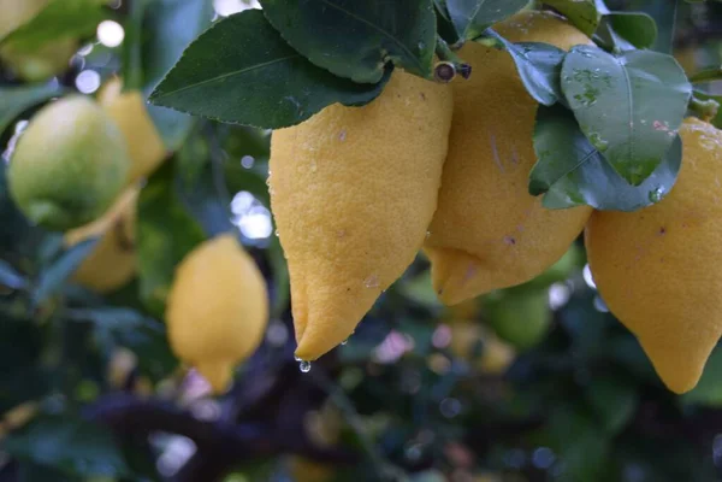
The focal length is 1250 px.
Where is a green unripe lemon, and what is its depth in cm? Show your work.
Pixel: (67, 164)
Edges: (41, 225), (94, 103)
Span in the image = √((94 − 41)² + (225 − 103)²) = 133 px
Actual span ≈ 7.7 cm
Distance = focal length × actual span / span in the image = 1250 × 7.7 / 133 = 72.4 cm
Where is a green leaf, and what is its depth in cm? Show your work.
Pixel: (254, 77)
Edges: (172, 70), (379, 92)
Span in the image = √((379 − 172)² + (92 − 70)²) = 208 px
Actual span ≈ 7.3 cm
Distance = focal length × actual span / span in the image = 1250 × 7.3 / 208 = 43.9 cm
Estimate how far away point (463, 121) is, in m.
0.459
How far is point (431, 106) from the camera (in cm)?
44.0
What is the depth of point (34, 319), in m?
0.994
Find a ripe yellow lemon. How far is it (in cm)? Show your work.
Pixel: (497, 176)
Edges: (483, 292), (516, 15)
Span in the image = √((516 − 483)² + (292 − 15)²) = 279 px
Actual span ≈ 10.3 cm
Distance = focal length × actual span / span in the image = 1250 × 10.3 / 279 = 46.1 cm
